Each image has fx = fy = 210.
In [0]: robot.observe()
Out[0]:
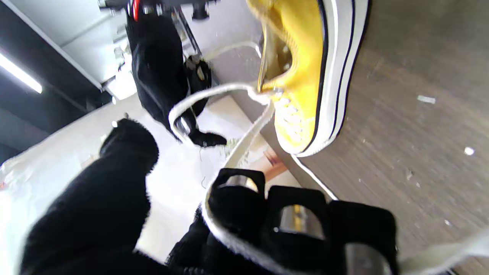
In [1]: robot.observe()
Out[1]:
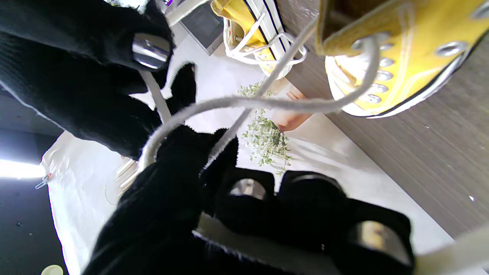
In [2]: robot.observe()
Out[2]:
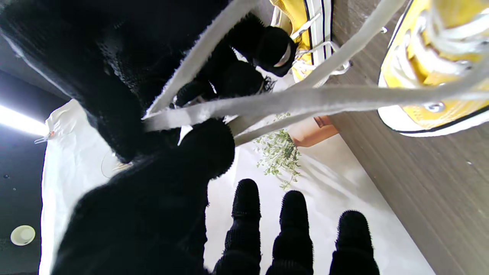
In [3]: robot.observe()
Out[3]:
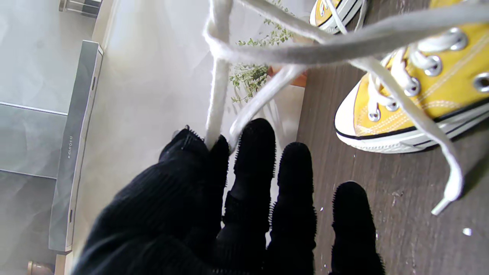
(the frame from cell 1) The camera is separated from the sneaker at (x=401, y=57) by 3 inches.
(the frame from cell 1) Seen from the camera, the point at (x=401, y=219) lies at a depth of 3 inches.
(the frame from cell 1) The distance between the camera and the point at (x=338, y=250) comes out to 3 inches.
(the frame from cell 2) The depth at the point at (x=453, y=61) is 4 inches.
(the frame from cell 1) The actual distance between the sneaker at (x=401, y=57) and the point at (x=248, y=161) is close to 19 inches.
